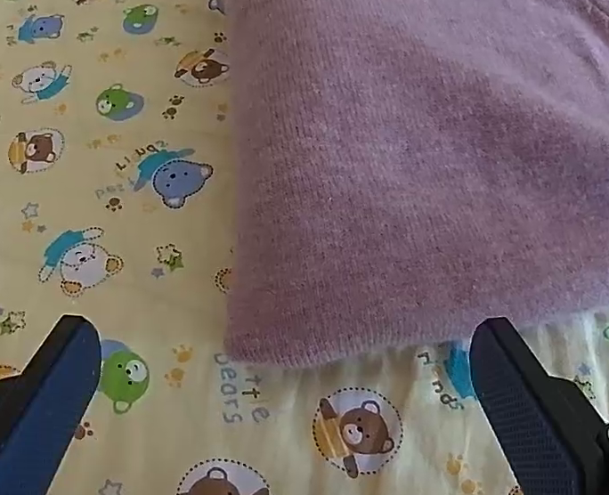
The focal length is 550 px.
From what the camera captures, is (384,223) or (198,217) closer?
(384,223)

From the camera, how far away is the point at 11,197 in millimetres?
234

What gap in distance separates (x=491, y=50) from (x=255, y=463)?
0.18 metres

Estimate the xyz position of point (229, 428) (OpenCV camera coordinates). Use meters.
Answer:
(-0.025, 0.063, 0.181)

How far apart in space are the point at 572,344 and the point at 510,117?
94 millimetres

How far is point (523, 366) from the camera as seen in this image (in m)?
0.10

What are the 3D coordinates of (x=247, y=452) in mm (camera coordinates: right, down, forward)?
(-19, 70, 176)

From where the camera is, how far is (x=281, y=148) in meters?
0.17

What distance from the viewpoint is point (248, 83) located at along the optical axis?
0.627ft

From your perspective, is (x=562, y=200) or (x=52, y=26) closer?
(x=562, y=200)

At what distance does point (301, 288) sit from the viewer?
0.17m

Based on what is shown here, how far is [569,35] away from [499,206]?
3.97 inches

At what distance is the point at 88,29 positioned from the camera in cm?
30.0

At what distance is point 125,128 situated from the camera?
259mm

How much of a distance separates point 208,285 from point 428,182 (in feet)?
0.31

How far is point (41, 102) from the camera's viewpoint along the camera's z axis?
0.27m

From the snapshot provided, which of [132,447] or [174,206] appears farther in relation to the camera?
[174,206]

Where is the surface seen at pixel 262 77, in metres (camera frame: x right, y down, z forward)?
(-0.015, -0.060, 0.187)

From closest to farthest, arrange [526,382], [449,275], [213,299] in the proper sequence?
1. [526,382]
2. [449,275]
3. [213,299]

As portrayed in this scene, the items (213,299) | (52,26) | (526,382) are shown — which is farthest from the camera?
(52,26)

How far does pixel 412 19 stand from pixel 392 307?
0.11 meters

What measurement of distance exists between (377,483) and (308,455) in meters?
0.03

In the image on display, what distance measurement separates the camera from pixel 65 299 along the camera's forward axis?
0.677ft
